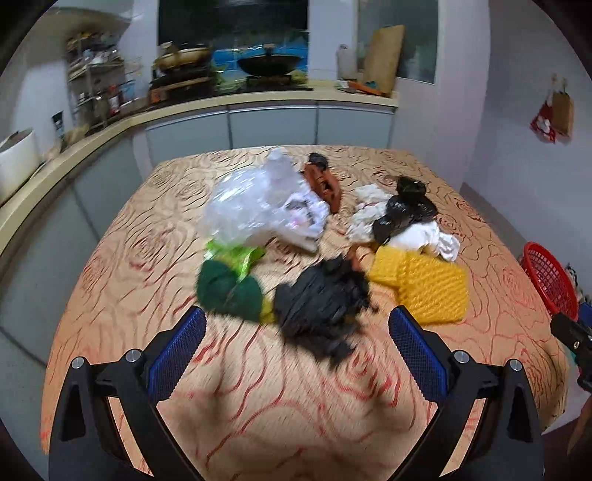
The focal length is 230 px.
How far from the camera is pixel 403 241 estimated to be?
23.0 centimetres

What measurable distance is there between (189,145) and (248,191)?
2.611 feet

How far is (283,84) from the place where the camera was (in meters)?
0.939

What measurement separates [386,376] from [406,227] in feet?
0.517

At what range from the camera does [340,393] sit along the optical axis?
0.141m

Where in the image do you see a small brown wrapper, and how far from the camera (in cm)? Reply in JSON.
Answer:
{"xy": [324, 183], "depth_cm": 28.7}

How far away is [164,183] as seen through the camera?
38.1cm

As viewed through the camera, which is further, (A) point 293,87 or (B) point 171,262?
(A) point 293,87

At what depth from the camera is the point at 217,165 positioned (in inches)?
16.77

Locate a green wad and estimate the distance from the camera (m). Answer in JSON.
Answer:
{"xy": [228, 289], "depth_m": 0.175}

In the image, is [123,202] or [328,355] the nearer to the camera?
[328,355]

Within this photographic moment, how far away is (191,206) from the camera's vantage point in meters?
0.316

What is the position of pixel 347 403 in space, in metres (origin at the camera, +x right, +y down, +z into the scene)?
(0.038, 0.114, 0.134)

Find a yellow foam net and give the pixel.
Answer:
(426, 289)

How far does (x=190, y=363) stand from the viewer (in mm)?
152

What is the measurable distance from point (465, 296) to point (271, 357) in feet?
0.620

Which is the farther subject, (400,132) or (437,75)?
(400,132)

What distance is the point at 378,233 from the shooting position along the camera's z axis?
23.2cm

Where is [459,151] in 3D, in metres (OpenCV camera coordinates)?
(0.721, -0.414, 0.747)

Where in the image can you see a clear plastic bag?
[259,207]

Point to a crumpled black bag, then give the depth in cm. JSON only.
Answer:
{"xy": [405, 215], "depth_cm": 21.7}

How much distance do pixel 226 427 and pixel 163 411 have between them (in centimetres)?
5.3
